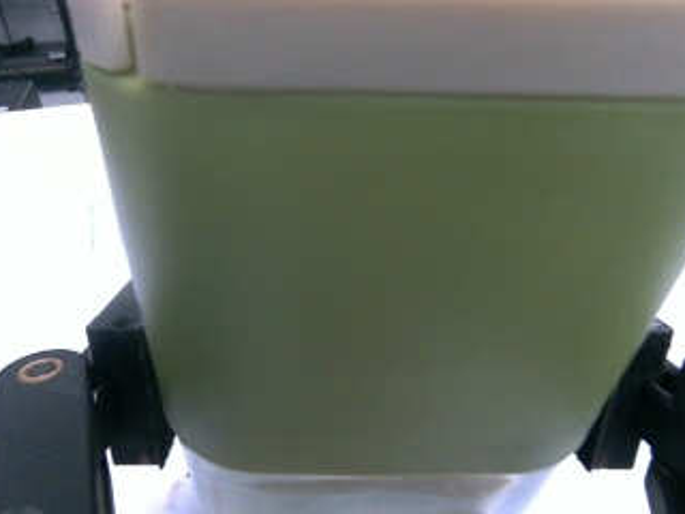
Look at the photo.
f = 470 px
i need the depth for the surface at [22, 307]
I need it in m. 0.178 m
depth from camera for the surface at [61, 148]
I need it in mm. 296 mm
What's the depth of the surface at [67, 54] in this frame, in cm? 227.8 cm
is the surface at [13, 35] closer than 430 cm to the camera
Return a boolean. true
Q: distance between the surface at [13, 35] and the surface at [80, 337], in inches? 118.7 in
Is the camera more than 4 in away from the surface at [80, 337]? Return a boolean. true
